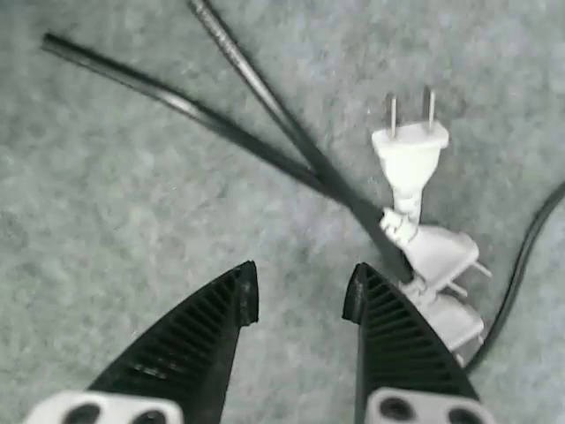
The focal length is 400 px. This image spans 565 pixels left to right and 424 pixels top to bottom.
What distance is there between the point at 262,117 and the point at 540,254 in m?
0.13

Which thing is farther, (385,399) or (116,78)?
(116,78)

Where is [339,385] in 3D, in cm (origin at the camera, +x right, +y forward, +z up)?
(2.3, 19.5, -8.5)

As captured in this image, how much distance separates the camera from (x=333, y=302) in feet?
0.57

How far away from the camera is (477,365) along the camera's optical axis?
0.19 metres

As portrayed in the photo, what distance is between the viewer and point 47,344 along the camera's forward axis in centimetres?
17.8

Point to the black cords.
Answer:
(266,98)

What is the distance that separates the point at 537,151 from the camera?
0.15m

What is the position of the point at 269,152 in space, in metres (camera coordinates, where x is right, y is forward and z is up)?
(-0.008, 0.143, 0.022)

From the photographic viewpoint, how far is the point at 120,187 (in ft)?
0.49

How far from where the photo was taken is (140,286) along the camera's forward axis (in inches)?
6.59

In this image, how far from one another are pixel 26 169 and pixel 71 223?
0.081 feet

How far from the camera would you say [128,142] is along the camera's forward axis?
142 mm

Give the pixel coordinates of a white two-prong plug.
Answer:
(410, 149)

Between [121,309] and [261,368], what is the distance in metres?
0.07

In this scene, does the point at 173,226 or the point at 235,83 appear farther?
the point at 173,226

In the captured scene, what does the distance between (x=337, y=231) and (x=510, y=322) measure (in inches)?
3.76

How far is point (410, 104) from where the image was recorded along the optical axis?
139 millimetres

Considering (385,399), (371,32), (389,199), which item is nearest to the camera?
(385,399)
